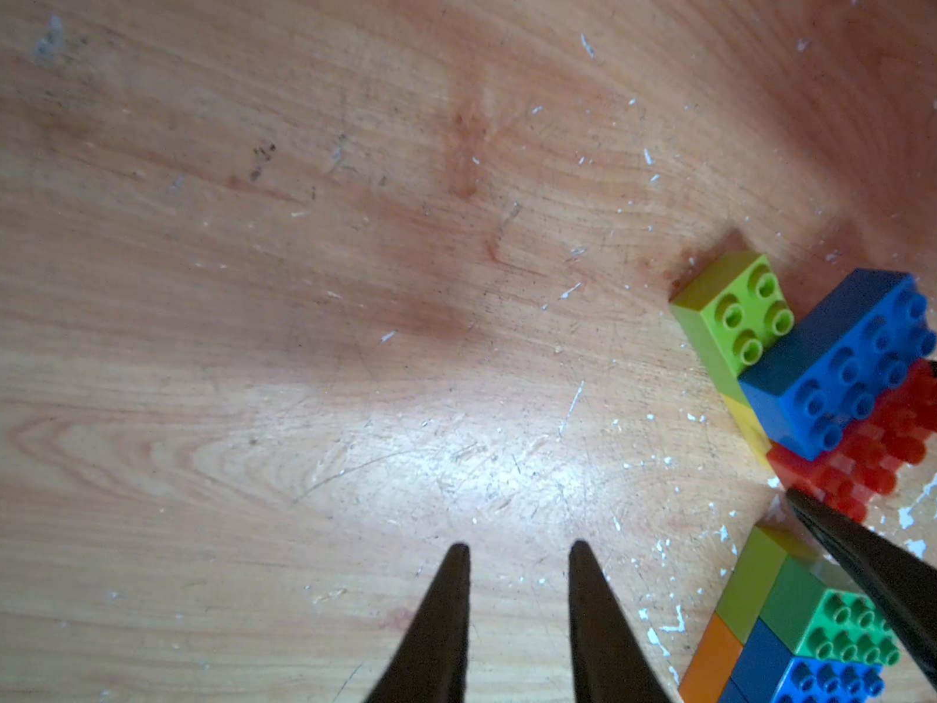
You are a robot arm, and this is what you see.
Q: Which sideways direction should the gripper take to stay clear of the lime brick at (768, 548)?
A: left
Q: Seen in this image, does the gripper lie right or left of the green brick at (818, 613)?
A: left
